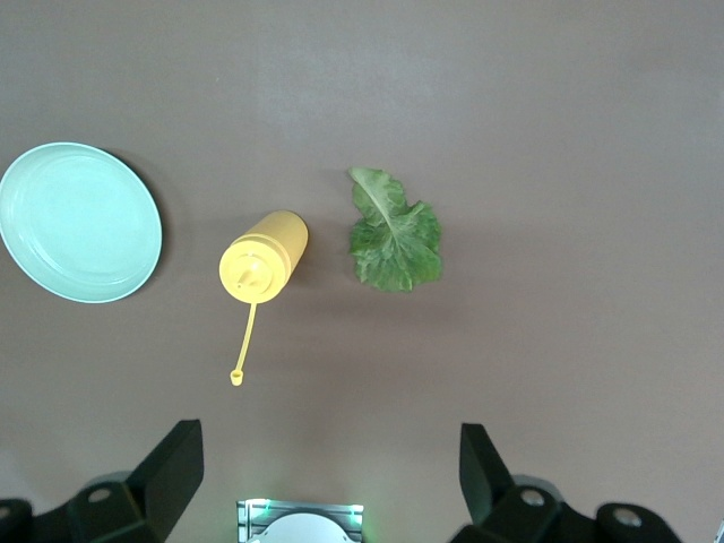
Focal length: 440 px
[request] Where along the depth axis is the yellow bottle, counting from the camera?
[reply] about 39.5 centimetres
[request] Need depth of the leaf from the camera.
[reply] about 54.7 centimetres
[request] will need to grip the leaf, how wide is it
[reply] about 11.2 centimetres
